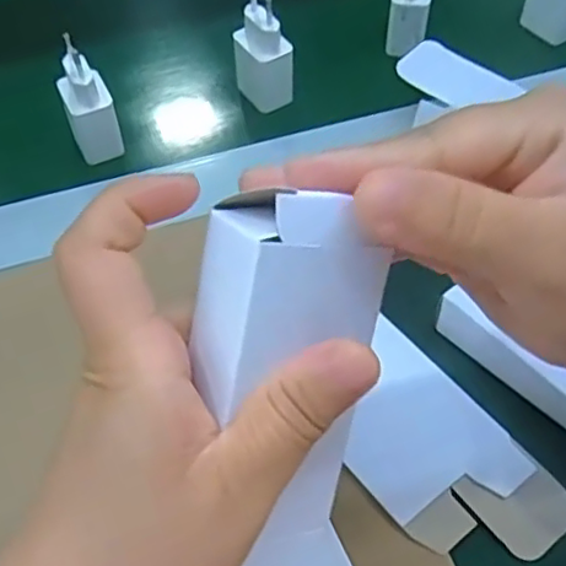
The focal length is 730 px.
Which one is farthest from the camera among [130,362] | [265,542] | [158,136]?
[158,136]

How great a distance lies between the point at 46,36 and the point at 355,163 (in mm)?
1666

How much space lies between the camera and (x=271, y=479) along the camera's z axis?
17.6 centimetres

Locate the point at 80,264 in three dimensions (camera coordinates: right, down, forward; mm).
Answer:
(-50, -5, 181)

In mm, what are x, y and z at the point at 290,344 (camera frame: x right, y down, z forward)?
(2, 16, 187)

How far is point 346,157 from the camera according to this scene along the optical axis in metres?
0.182

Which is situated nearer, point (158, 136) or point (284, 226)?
point (284, 226)

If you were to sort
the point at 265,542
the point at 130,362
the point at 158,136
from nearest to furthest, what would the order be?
the point at 130,362
the point at 265,542
the point at 158,136

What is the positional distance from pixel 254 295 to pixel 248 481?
44 mm

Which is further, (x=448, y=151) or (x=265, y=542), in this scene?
(x=265, y=542)

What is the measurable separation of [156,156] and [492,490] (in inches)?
73.88

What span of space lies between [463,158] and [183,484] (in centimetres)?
10.5

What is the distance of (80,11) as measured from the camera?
1.774 m

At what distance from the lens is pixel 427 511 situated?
337mm

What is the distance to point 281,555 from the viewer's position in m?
0.215

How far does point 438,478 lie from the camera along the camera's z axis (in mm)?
343

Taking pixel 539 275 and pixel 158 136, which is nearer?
pixel 539 275

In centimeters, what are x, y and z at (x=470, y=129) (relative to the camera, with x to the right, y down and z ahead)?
(4.8, -3.9, 18.9)

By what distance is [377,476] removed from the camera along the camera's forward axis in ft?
1.125

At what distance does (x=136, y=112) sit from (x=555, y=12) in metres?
1.575

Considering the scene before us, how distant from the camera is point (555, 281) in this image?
17.9 cm

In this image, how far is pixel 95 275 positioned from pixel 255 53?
1.127 feet

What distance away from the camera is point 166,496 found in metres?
0.168
